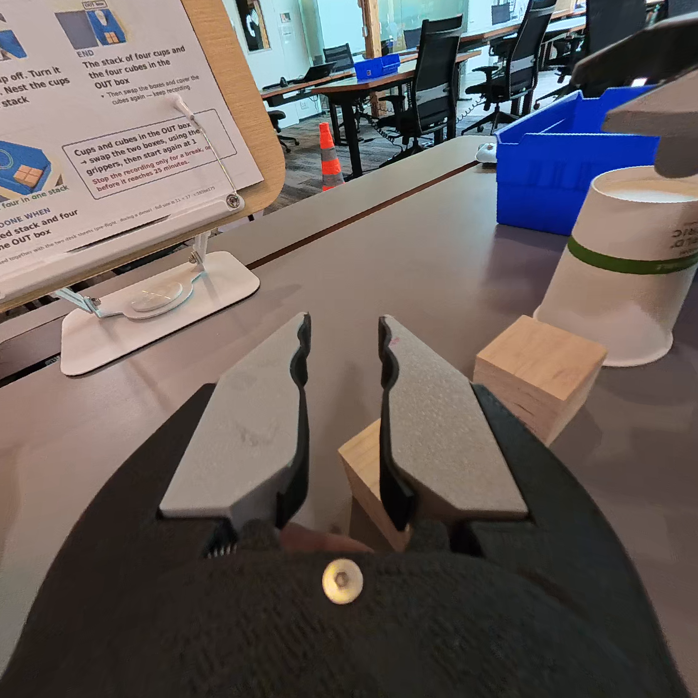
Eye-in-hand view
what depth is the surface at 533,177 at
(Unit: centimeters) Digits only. 36.2
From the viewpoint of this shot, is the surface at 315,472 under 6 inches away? no
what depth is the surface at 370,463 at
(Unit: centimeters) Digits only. 16.0
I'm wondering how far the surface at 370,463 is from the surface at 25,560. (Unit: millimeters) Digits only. 226
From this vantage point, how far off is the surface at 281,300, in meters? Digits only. 0.379
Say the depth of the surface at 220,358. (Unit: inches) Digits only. 12.6
